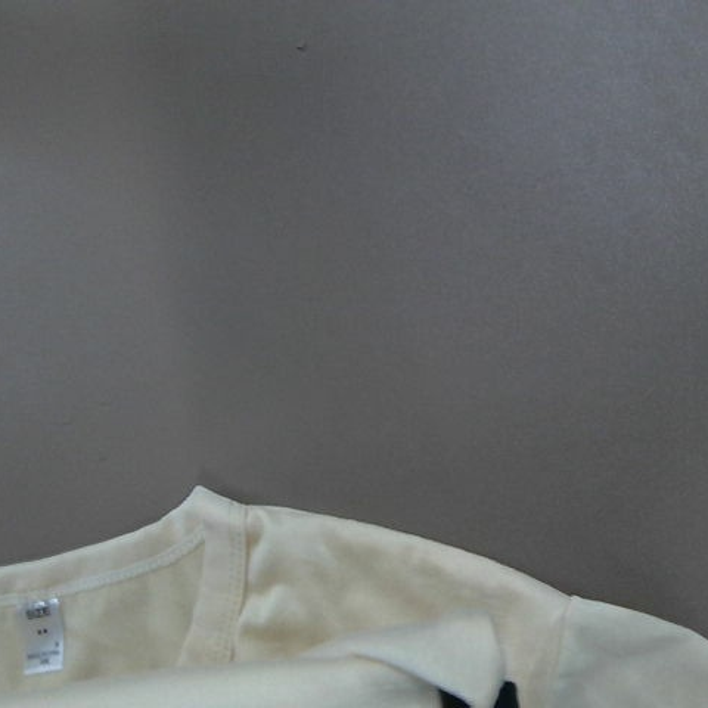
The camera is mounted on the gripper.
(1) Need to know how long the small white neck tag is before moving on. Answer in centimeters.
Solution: 2.6
